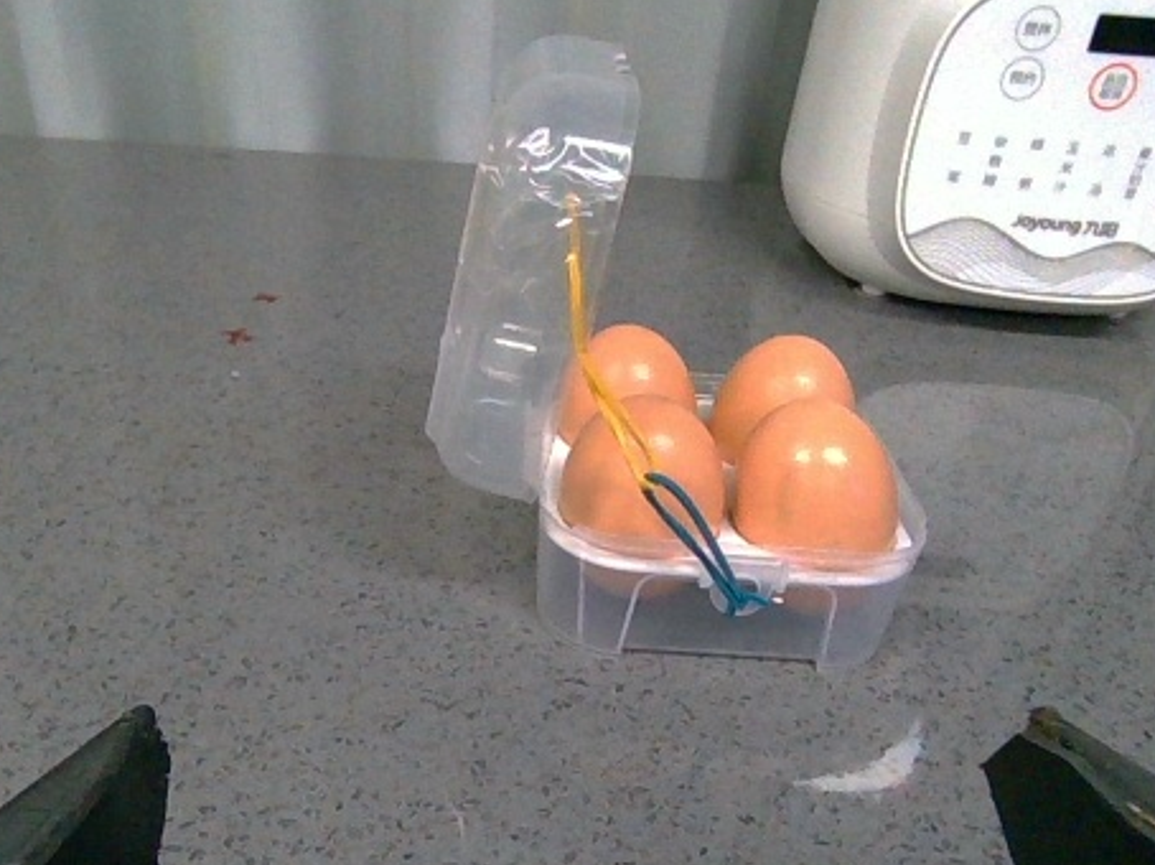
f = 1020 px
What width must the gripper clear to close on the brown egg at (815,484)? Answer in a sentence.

The real width of the brown egg at (815,484) is roughly 3.9 centimetres.

